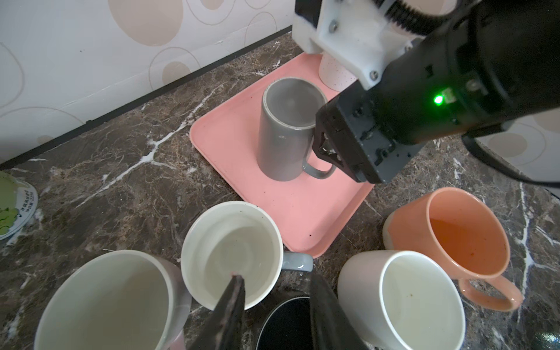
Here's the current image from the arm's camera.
Q: How far forward of the tool tip is the handle located at (318,174), along the tool axis (millimetres)?
A: 198 mm.
Q: As the gripper's camera sees it, which way, up or down, to aim at the grey mug located at (284,145)?
A: Up.
Q: How much do the fingers need to go left or right to get in line with the handle located at (318,174) (millimetres)?
A: 63 mm to the right.
Q: Teleop check — nudging the hand 300 mm forward, would it still be short of the grey mug located at (284,145)? Yes or no?
A: No.
Q: The grey mug located at (284,145), left of the hand or right of it?
A: Right.
